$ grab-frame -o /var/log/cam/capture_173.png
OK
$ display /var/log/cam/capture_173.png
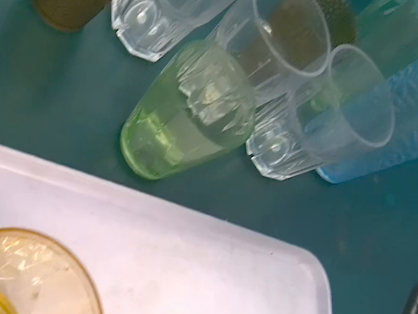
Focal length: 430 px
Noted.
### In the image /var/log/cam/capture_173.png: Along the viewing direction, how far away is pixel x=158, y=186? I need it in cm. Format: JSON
{"estimate_cm": 36.2}

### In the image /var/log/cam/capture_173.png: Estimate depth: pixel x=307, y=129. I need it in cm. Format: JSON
{"estimate_cm": 41.3}

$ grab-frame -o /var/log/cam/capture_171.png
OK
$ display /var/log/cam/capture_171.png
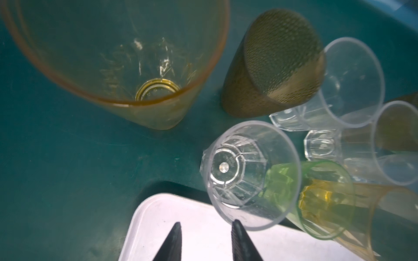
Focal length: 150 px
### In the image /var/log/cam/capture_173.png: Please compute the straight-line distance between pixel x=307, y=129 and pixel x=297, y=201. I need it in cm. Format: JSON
{"estimate_cm": 8.9}

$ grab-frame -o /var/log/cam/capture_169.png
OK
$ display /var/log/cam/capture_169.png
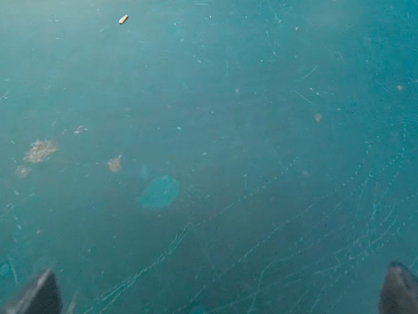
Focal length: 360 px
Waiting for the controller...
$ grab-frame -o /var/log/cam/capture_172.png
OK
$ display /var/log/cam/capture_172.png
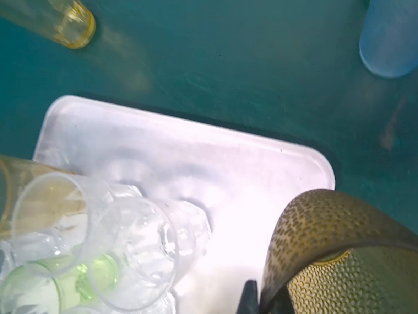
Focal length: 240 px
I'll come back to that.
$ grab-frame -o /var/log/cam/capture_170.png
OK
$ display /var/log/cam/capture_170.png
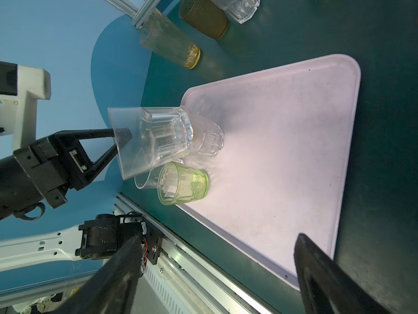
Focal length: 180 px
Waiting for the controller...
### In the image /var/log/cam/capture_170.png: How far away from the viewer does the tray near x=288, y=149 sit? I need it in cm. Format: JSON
{"estimate_cm": 25.0}

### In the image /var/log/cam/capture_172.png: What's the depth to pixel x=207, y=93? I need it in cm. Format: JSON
{"estimate_cm": 30.4}

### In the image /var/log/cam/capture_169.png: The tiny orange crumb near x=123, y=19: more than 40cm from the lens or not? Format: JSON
{"estimate": false}

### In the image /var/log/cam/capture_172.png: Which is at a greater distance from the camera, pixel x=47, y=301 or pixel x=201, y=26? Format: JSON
{"estimate": "pixel x=201, y=26"}

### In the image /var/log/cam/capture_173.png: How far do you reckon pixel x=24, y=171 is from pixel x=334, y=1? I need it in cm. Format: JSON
{"estimate_cm": 32.7}

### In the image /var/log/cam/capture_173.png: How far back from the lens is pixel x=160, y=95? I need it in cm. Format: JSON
{"estimate_cm": 31.1}

